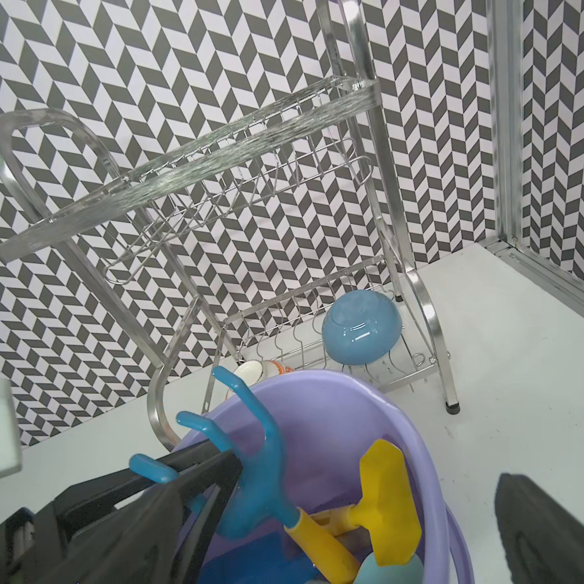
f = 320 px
How much more forward travel do the fingers need to be level with the dark blue trowel at (250, 560)?
(a) 0.08 m (b) 0.16 m (c) 0.66 m (d) 0.33 m
a
Is the yellow spade at (385, 510) inside 0.2 m of the manipulator's finger tips?
(a) No (b) Yes
b
Is the dark blue trowel at (250, 560) sitting left or right of the fingertips?
(a) right (b) left
b
